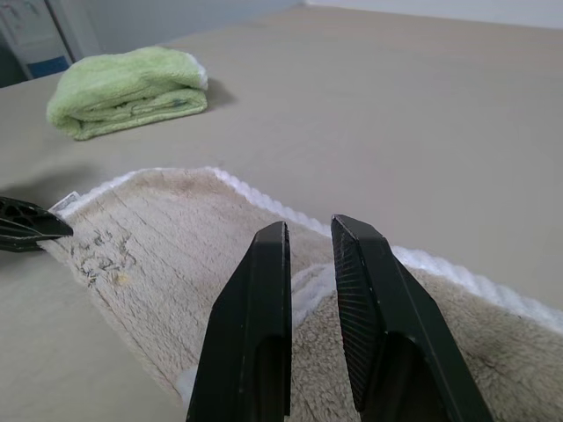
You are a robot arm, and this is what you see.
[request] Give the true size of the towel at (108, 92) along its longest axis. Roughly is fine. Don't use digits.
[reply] Fifteen centimetres
